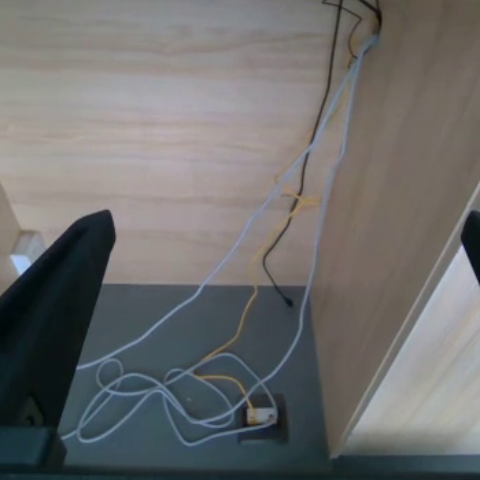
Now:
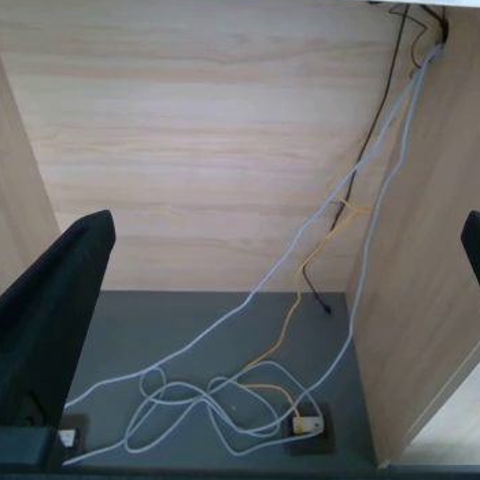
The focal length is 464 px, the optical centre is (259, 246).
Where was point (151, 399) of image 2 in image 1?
[107, 390]
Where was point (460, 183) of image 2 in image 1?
[388, 171]
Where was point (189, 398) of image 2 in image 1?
[145, 389]
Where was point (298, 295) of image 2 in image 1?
[254, 288]
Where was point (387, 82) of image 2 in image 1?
[329, 74]
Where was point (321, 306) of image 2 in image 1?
[282, 299]
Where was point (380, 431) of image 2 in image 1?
[331, 422]
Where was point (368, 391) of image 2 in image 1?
[322, 383]
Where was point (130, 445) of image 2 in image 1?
[83, 435]
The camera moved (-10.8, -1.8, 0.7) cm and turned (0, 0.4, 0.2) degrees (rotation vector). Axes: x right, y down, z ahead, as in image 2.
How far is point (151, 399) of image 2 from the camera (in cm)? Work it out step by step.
Match in image 1: (107, 390)
Lens distortion: small
Without the rotation = (107, 390) rotated by (0, -0.4, -0.2) degrees = (104, 391)
Shift in x = 104 - 151 = -47 px
Pixels from centre = 104 - 259 = -155 px
Depth = (focal length * move right - pixels from centre * move ahead) / shift = (464 * (-10.8) - (-155) * 0.7) / (-47) = (-5011.2 - (-108.5)) / (-47) = -4902.7 / (-47) = 104.3 cm
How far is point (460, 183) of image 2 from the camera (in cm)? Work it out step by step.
Match in image 1: (388, 171)
Lens distortion: small
Without the rotation = (388, 171) rotated by (0, -0.4, -0.2) degrees = (384, 171)
Shift in x = 384 - 460 = -76 px
Pixels from centre = 384 - 259 = 125 px
Depth = (focal length * move right - pixels from centre * move ahead) / shift = (464 * (-10.8) - 125 * 0.7) / (-76) = (-5011.2 - 87.5) / (-76) = -5098.7 / (-76) = 67.1 cm
